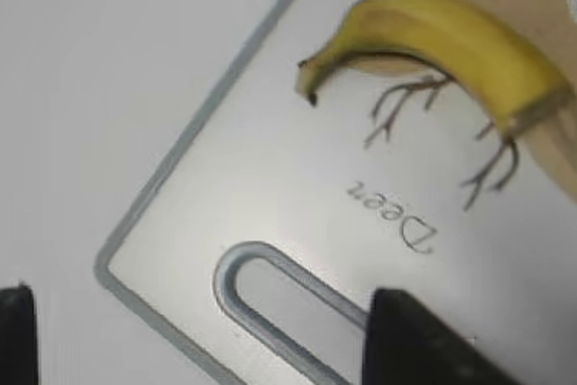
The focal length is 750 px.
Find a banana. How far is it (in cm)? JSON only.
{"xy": [427, 25], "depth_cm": 33.6}
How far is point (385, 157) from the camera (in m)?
0.364
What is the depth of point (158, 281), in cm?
39.0
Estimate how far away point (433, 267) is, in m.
0.346
